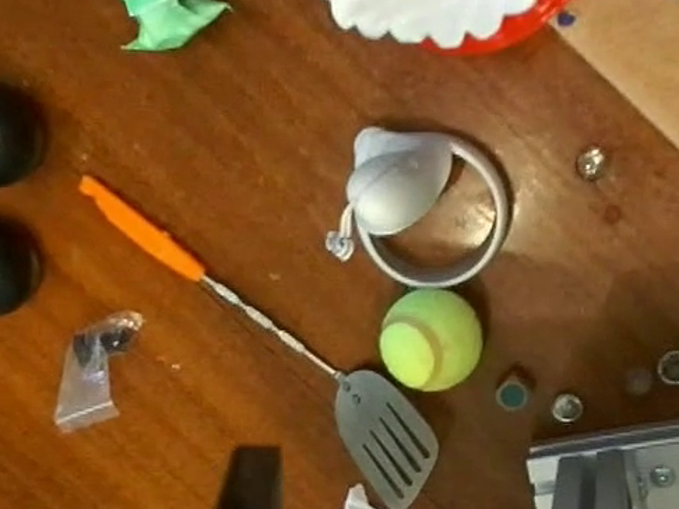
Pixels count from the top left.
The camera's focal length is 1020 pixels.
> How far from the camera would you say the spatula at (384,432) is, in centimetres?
Approximately 67.0 cm.
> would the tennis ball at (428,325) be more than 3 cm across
Yep.
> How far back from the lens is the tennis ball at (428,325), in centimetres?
Approximately 60.6 cm.
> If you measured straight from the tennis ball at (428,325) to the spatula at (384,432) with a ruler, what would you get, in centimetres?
Approximately 9.6 cm.
